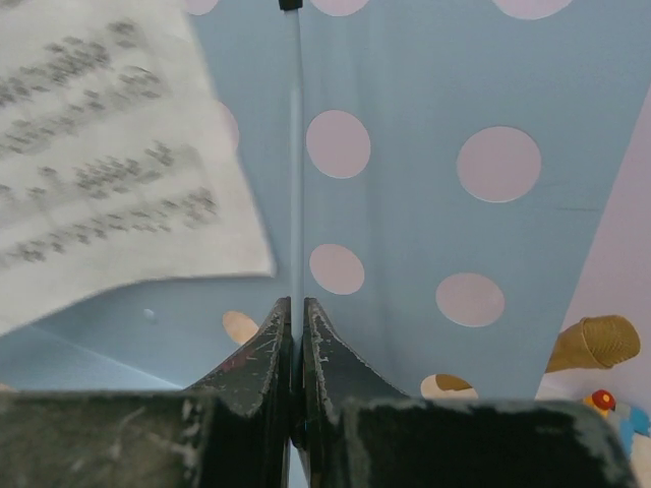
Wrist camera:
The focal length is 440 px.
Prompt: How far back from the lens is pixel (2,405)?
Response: It's about 0.032 m away.

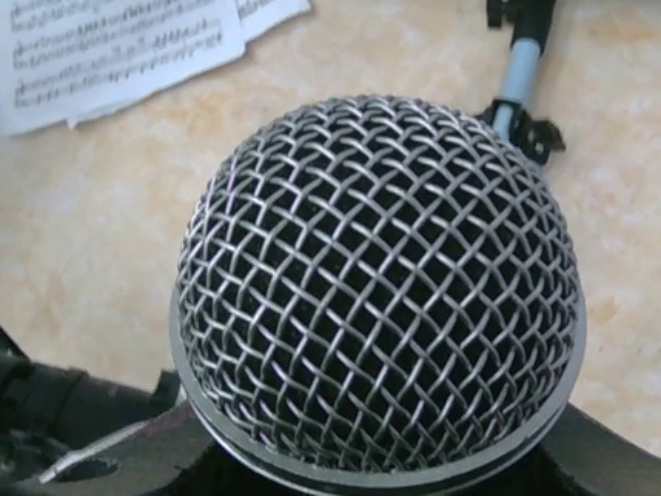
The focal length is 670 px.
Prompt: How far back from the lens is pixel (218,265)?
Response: It's about 0.083 m away.

